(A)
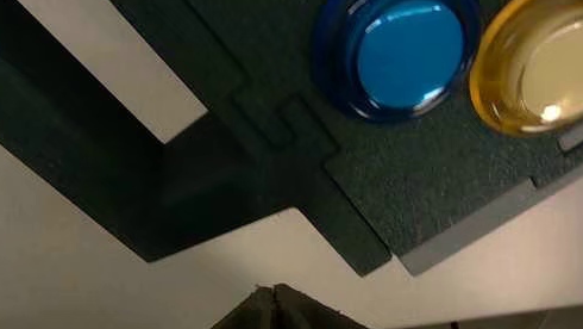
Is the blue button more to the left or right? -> right
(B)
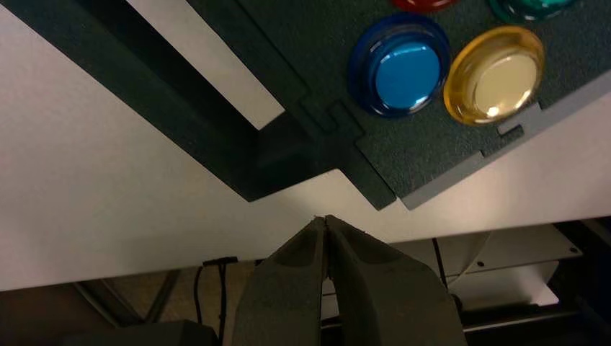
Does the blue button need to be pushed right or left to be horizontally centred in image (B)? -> left
